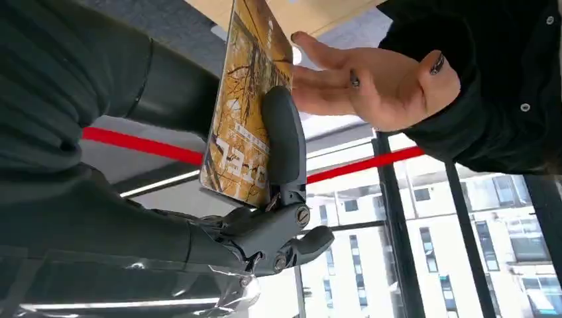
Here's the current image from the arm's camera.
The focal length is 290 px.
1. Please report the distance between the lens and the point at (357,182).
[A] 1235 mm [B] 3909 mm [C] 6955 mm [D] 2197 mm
[B] 3909 mm
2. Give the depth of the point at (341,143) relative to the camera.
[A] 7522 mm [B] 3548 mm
[B] 3548 mm
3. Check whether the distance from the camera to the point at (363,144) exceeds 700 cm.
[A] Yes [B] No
[B] No
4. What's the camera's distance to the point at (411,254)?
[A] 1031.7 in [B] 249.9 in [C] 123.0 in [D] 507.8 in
[C] 123.0 in
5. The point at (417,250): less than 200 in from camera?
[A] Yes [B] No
[A] Yes
